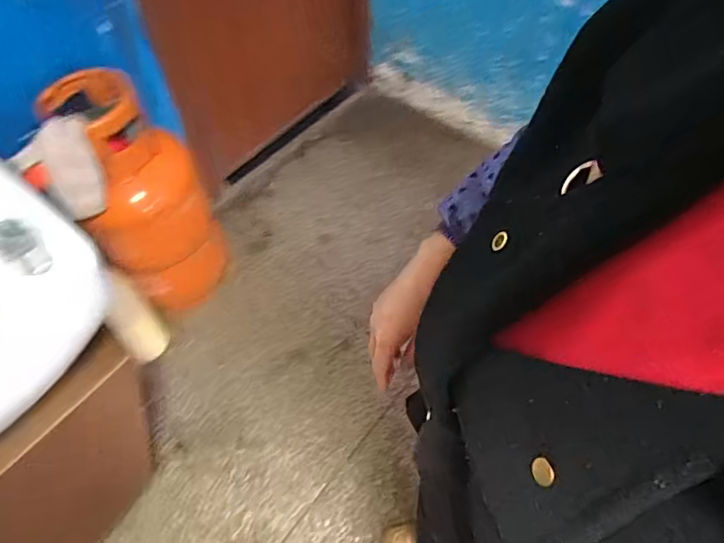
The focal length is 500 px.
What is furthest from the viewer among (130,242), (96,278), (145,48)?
(145,48)

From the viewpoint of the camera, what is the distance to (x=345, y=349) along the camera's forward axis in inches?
55.46

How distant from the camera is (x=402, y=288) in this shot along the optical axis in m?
0.462

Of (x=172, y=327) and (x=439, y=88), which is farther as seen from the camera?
(x=439, y=88)

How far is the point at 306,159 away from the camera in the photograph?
1783mm

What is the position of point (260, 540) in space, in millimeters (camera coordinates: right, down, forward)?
(-236, 623, 1148)

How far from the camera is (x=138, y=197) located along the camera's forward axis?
3.632ft

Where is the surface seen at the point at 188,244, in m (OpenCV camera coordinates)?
(-0.457, -0.071, 1.290)

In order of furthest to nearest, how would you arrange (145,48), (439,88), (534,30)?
(439,88)
(534,30)
(145,48)

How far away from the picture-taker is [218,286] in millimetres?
1467

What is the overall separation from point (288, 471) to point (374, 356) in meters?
0.871

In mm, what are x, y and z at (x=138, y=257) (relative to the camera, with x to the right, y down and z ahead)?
(-547, -34, 1196)

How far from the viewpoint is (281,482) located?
121.8 cm

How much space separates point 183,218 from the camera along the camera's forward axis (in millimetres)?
1226

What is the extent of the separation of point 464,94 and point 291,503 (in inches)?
57.48

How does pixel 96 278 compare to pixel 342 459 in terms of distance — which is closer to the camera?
pixel 96 278

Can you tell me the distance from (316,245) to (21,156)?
86.5cm

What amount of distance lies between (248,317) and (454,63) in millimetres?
1123

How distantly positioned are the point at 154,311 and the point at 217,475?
1.482 ft

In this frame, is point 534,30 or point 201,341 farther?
point 534,30

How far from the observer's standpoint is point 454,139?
1867 mm

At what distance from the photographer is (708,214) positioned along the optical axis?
18.5cm

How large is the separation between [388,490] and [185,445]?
0.530 meters
